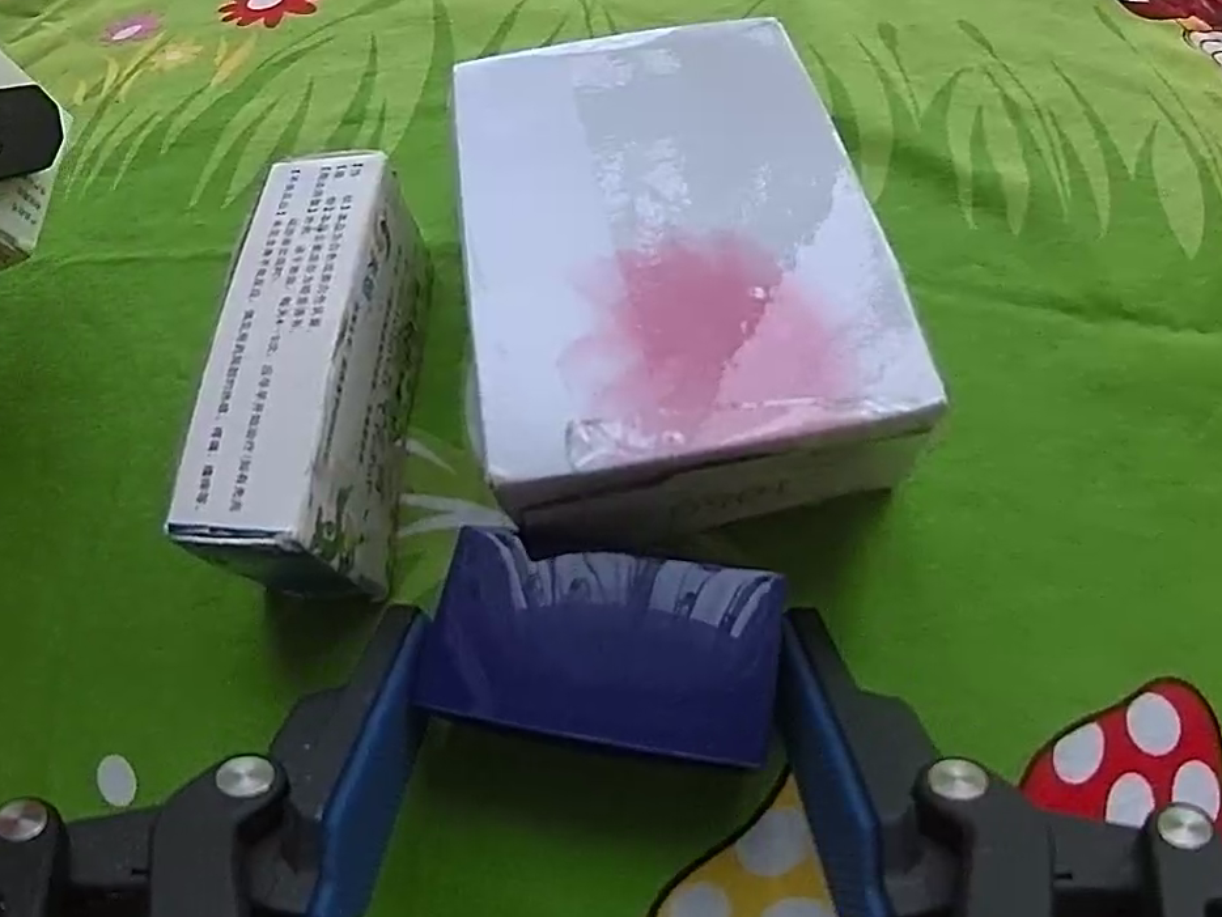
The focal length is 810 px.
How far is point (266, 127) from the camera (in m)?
0.19
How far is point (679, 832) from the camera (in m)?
0.11
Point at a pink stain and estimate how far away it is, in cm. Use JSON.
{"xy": [705, 346], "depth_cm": 11.2}
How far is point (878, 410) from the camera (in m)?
0.11
